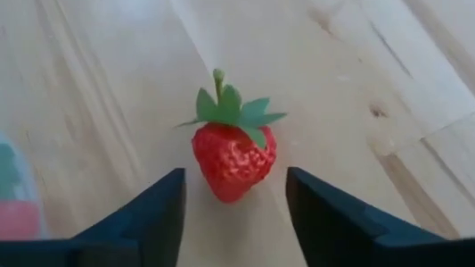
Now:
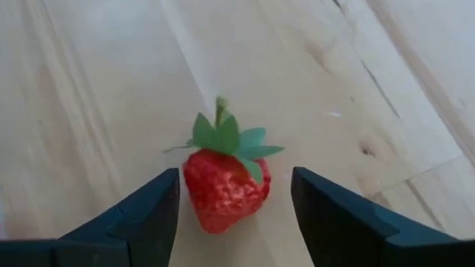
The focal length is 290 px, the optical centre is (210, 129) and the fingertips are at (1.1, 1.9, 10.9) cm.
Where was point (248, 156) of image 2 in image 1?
[251, 125]
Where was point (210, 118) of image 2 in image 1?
[212, 91]
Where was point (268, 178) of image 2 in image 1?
[273, 144]
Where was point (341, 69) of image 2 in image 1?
[348, 32]
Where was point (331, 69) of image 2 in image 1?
[337, 33]
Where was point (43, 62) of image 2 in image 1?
[60, 55]
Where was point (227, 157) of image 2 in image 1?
[231, 128]
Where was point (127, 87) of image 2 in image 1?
[139, 72]
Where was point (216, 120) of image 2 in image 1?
[216, 94]
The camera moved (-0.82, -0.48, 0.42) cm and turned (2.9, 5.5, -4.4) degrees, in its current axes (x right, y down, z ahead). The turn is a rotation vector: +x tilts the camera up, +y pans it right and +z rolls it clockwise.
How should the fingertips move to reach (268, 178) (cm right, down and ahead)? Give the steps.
Match in image 1: (273, 144)
Lens distortion: small
With the camera's turn undone = (273, 144) rotated by (-2.9, -5.5, 4.4) degrees = (243, 162)
Parallax in x = 243 − 268 = -25 px
Pixels from centre = 243 − 210 = 33 px
Depth = (focal length × move right − pixels from centre × move ahead) ÷ parallax = (290 × (-0.82) − 33 × 0.42) ÷ (-25) = (-237.8 − 13.86) ÷ (-25) = -251.66 ÷ (-25) = 10.1 cm
Right of the camera = (x − centre x) × depth ÷ focal length = (268 − 210) × 10.1 ÷ 290 = 2.0 cm
Down from the camera = (y − centre y) × depth ÷ focal length = (178 − 129) × 10.1 ÷ 290 = 1.7 cm
Offset = (right, down, depth) − fingertips = (2.0, 1.7, 10.1) − (1.1, 1.9, 10.9) = (0.9, -0.2, -0.8) cm
If I closed now, would that point be between the fingertips? yes
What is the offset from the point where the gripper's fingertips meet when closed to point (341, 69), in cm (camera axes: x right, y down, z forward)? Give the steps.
Match in image 1: (348, 32)
Lens distortion: small
With the camera's turn undone = (348, 32) rotated by (-2.9, -5.5, 4.4) degrees = (320, 61)
Parallax in x = 320 − 341 = -21 px
Pixels from centre = 320 − 210 = 110 px
Depth = (focal length × move right − pixels from centre × move ahead) ÷ parallax = (290 × (-0.82) − 110 × 0.42) ÷ (-21) = (-237.8 − 46.2) ÷ (-21) = -284 ÷ (-21) = 13.5 cm
Right of the camera = (x − centre x) × depth ÷ focal length = (341 − 210) × 13.5 ÷ 290 = 6.1 cm
Down from the camera = (y − centre y) × depth ÷ focal length = (69 − 129) × 13.5 ÷ 290 = -2.8 cm
Offset = (right, down, depth) − fingertips = (6.1, -2.8, 13.5) − (1.1, 1.9, 10.9) = (5.0, -4.7, 2.6) cm
If I closed now, would that point be between the fingertips? no
